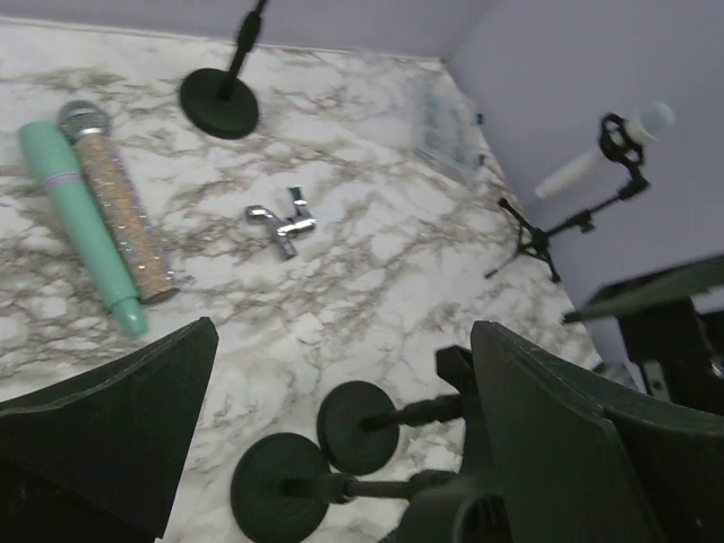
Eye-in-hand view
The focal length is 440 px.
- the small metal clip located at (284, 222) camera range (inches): 22.4
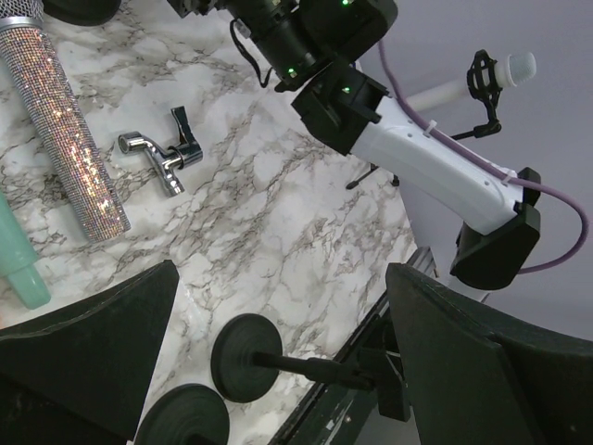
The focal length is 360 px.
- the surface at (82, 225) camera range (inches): 13.6
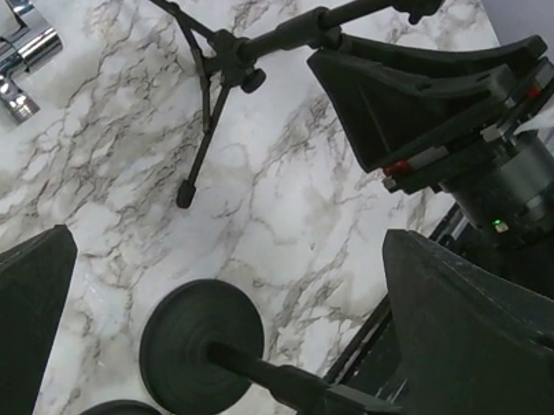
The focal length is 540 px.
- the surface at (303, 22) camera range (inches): 13.1
